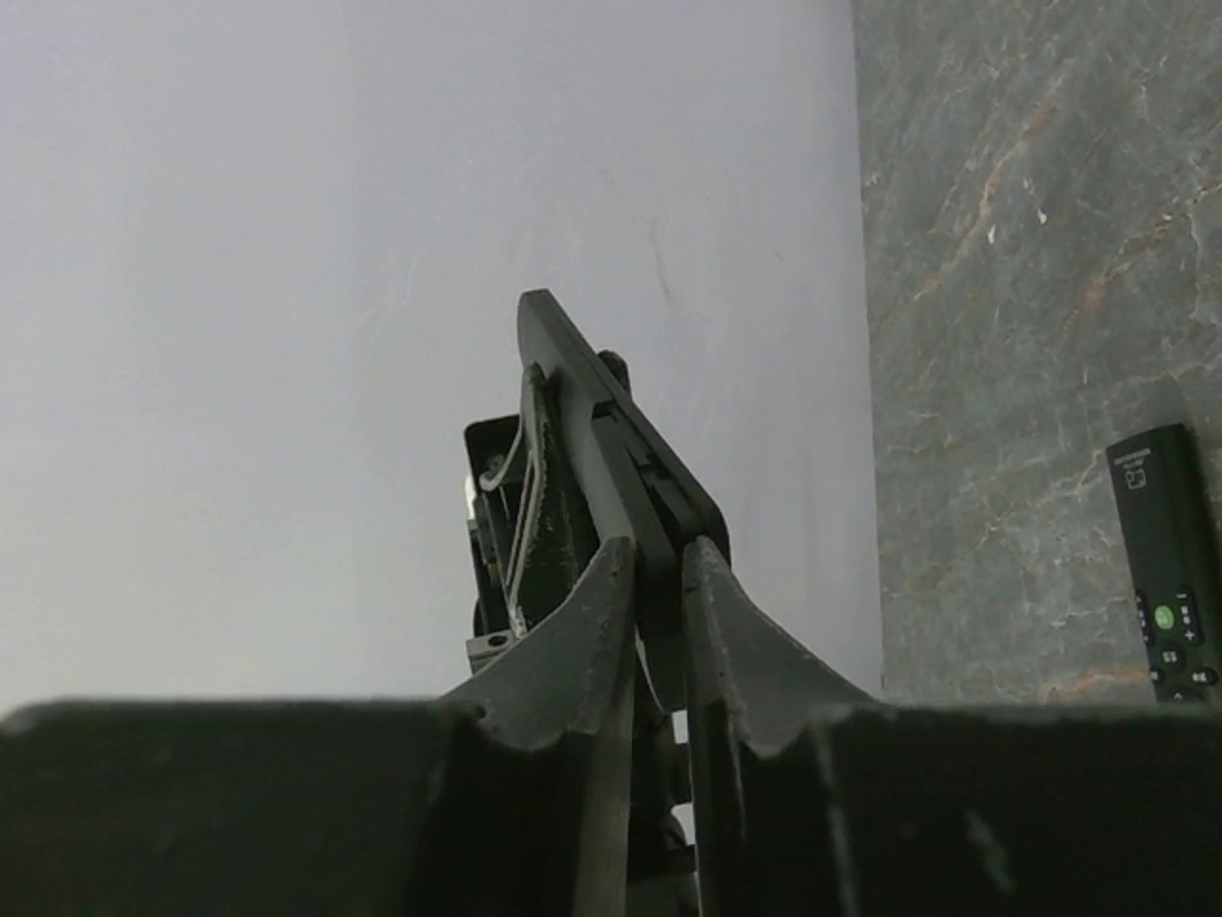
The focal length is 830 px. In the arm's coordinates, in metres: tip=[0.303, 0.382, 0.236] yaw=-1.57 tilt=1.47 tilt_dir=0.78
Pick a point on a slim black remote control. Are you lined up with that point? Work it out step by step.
Slim black remote control: pixel (1182, 600)
Spot straight below the gripper: (667, 553)
Gap right in the picture ≈ -0.123 m, after correcting for the viewing angle (in raw pixels, the point is right of the landing spot)
Gap up in the picture ≈ -0.051 m
Picture right, in the arm's axes = (cos(yaw), sin(yaw)) = (cos(-1.57), sin(-1.57)) = (0.001, -1.000)
Picture up, in the arm's axes = (-sin(yaw), cos(yaw)) = (1.000, 0.001)
Move = gap right × picture right + gap up × picture up = -0.123 × (0.001, -1.000) + (-0.051) × (1.000, 0.001) = (-0.051, 0.123) m
New position = tip + move = (0.303, 0.382) + (-0.051, 0.123) = (0.252, 0.505) m
Length of the move = √((-0.051)² + 0.123²) = 0.133 m
Lined up (within 0.02 m)? 0.133 ≥ 0.02, so no
